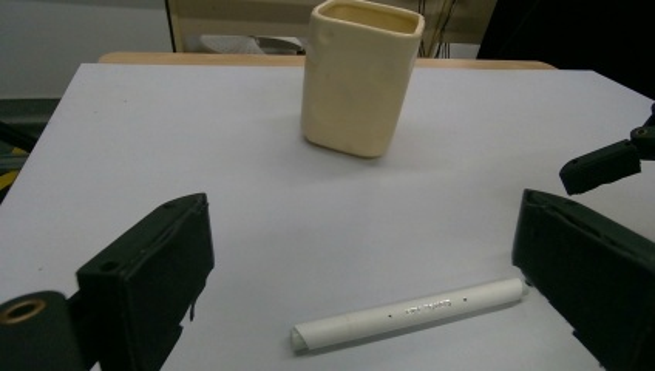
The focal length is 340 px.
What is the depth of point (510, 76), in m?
0.54
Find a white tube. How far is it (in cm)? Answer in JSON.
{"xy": [357, 325], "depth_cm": 17.2}
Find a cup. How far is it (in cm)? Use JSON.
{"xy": [365, 33], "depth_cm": 22.9}
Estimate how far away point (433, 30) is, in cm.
159.8
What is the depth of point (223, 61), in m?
0.47
